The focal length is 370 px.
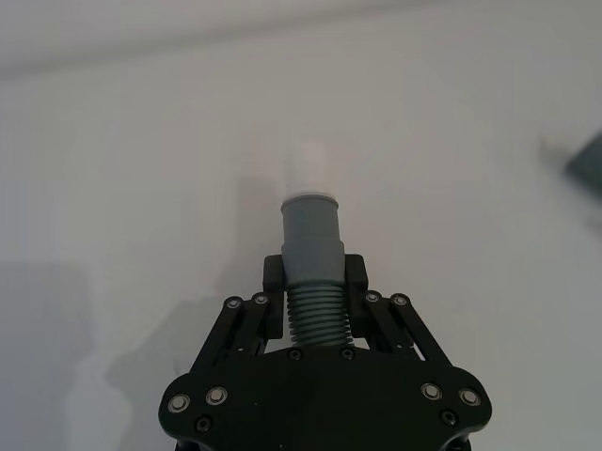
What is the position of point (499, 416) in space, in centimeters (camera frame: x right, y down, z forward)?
(9.8, 9.4, 18.1)

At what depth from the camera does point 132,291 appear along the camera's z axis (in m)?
0.182

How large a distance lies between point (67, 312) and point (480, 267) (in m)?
0.223

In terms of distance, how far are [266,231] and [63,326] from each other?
10.8cm

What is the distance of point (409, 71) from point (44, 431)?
0.328m

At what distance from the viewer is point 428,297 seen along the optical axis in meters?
0.206

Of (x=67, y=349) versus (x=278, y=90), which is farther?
(x=278, y=90)

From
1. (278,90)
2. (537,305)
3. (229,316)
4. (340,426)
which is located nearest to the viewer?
(340,426)

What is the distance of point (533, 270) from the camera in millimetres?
226

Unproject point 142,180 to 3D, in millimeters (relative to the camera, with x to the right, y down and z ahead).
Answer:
(-91, -27, 214)

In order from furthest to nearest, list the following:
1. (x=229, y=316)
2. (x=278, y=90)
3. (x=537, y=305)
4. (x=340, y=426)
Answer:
(x=278, y=90) → (x=537, y=305) → (x=229, y=316) → (x=340, y=426)

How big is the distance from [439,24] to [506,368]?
0.311m

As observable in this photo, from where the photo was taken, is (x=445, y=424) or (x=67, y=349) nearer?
(x=445, y=424)

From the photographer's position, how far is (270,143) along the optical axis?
242 millimetres

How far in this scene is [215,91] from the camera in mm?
259

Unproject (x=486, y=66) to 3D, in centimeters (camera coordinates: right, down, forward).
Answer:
(16.7, -14.4, 32.9)

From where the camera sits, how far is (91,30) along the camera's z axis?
0.819 feet

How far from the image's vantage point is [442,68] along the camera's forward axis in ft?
1.038

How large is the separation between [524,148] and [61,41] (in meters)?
0.339

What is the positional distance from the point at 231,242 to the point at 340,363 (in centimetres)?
11.2

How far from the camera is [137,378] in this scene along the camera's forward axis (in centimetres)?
16.3

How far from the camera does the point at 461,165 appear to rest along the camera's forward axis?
0.261 meters

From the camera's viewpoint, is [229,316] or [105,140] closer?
[229,316]
